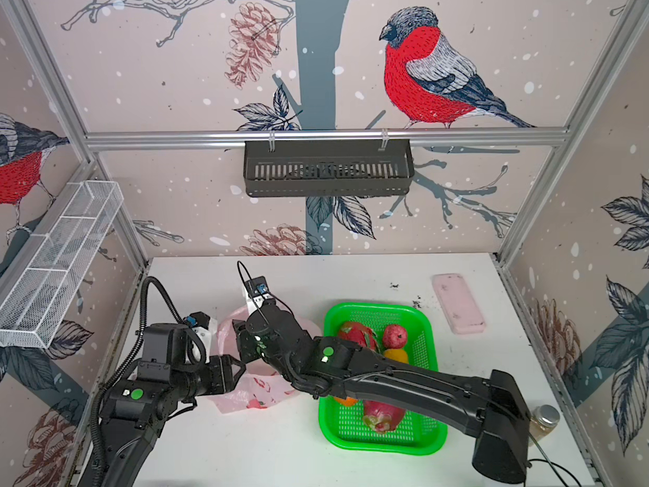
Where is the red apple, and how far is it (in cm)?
(395, 335), 97.2 cm
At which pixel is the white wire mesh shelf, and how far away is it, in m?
(61, 252), 0.827 m
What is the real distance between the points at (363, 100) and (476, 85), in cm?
26.5
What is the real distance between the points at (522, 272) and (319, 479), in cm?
89.4
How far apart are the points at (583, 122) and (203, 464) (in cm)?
119.6
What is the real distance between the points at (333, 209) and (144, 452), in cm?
87.4
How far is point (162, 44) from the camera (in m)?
0.835
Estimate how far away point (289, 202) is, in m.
1.153
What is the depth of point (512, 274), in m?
1.266
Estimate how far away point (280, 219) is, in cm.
119.6
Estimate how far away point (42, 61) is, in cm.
80.9
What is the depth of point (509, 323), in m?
1.094
